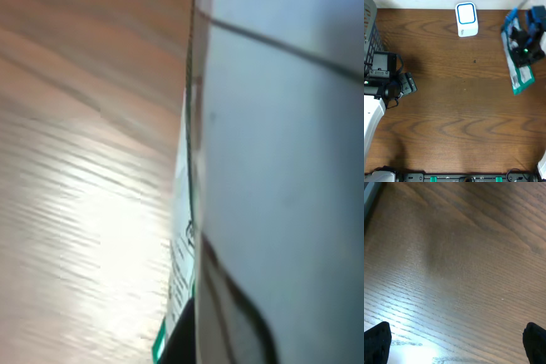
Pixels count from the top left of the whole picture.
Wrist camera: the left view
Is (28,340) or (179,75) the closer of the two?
(179,75)

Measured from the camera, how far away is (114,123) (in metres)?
0.195

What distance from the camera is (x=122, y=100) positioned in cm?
19.0

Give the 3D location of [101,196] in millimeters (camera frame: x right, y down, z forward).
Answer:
(-40, 7, 210)

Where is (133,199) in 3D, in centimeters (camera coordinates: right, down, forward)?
(-2.4, 0.8, 20.7)

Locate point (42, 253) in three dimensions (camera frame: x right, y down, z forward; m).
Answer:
(-0.075, 0.038, 0.228)

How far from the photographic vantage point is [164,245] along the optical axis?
0.213 meters

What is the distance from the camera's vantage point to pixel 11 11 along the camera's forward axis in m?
0.185

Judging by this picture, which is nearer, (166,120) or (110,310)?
(166,120)

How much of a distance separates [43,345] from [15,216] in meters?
0.085

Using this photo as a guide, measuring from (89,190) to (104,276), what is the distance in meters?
0.051

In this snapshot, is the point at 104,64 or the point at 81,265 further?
the point at 81,265

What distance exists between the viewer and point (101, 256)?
0.222m

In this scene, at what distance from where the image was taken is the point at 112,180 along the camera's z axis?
206mm

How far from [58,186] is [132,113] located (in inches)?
2.19

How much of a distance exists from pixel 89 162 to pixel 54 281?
0.249 feet

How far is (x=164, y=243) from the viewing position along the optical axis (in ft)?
0.698

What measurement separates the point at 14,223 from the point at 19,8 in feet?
0.354

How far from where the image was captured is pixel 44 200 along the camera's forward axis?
0.708 feet

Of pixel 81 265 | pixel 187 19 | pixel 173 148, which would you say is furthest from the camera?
pixel 81 265

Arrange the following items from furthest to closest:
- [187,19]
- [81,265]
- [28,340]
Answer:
[28,340] > [81,265] > [187,19]

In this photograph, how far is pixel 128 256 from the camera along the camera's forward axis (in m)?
0.219

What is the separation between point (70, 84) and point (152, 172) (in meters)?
0.055
